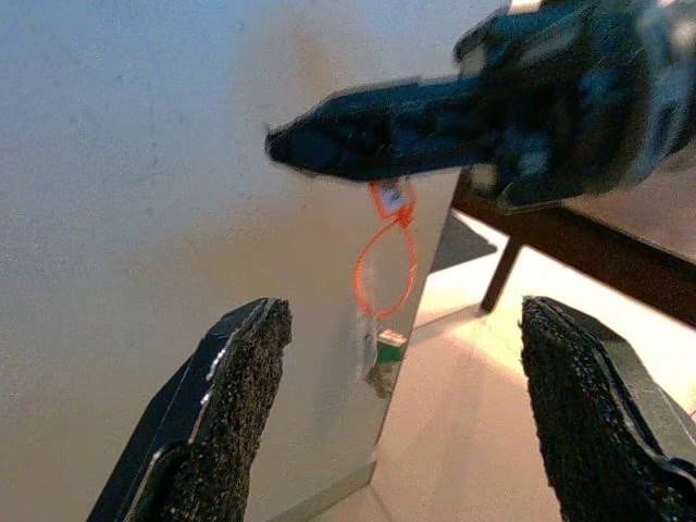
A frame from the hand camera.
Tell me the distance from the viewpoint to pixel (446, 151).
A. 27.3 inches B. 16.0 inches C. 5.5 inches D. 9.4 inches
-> C
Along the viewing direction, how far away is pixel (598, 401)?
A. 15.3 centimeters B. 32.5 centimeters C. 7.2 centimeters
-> C
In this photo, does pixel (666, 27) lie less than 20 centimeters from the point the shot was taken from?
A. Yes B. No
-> A
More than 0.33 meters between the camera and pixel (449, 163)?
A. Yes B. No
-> B
